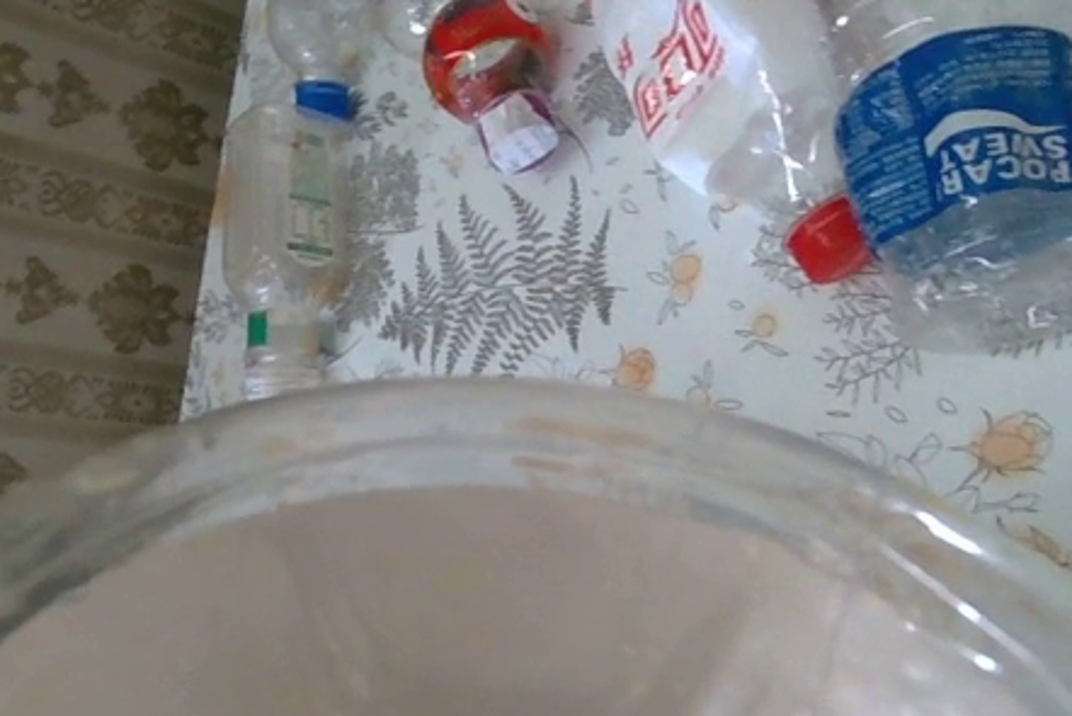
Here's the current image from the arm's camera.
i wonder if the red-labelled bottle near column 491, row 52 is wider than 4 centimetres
yes
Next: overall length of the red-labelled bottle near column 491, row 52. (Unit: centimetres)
7.7
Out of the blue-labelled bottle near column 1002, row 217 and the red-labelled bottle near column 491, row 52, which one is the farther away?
red-labelled bottle
